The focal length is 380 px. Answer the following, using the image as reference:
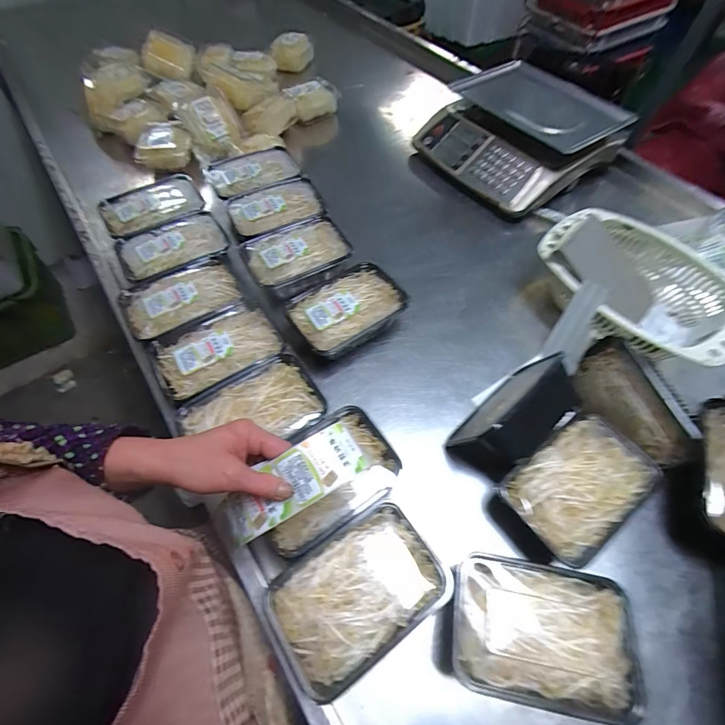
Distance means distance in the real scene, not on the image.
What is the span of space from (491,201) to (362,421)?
56.3 cm

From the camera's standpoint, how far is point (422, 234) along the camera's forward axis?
2.572 ft

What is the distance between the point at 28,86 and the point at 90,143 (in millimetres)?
294

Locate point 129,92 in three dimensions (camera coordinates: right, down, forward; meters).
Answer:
(-0.565, -0.655, 0.926)

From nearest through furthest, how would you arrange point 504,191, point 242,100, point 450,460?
1. point 450,460
2. point 504,191
3. point 242,100

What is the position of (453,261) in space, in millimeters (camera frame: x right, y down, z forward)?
(174, -193, 732)

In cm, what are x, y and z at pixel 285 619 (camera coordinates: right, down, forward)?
(-8.0, 26.6, 39.6)

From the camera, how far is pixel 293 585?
41.1cm

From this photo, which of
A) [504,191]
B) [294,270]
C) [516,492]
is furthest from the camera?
[504,191]

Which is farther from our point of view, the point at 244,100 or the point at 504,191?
the point at 244,100

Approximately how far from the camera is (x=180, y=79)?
951 mm

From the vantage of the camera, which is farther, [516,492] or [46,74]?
[46,74]

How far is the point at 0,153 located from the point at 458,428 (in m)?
1.697

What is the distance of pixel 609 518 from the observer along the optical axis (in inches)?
17.52

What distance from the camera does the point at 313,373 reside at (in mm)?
601

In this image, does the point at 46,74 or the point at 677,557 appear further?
the point at 46,74

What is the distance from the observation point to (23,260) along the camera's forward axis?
1.297 metres

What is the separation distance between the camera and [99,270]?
26.12 inches

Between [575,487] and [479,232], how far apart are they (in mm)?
529

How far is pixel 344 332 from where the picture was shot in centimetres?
57.9

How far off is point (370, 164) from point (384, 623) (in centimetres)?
91.7

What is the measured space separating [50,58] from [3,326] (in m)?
0.800

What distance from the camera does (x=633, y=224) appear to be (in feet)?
2.191
